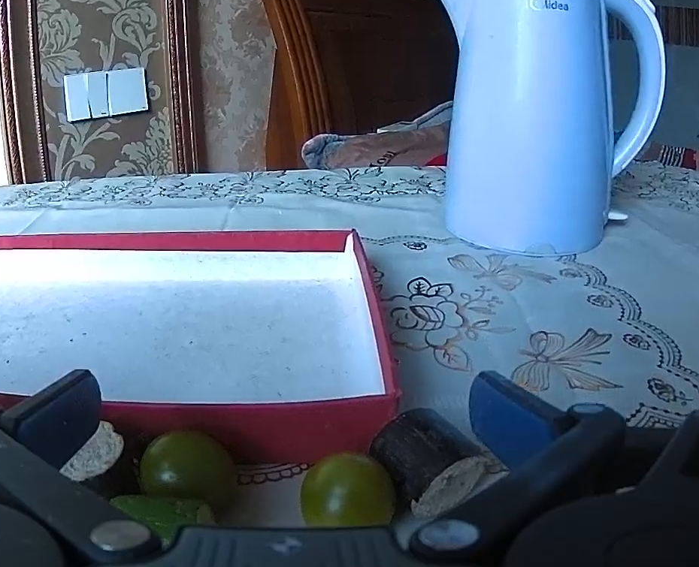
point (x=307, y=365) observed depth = 28.5 centimeters
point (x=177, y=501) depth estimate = 16.1 centimeters
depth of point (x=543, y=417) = 10.0 centimeters
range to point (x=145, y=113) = 103.8 centimeters
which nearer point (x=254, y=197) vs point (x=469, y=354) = point (x=469, y=354)
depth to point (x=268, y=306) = 33.9 centimeters
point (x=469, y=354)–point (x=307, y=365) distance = 8.8 centimeters
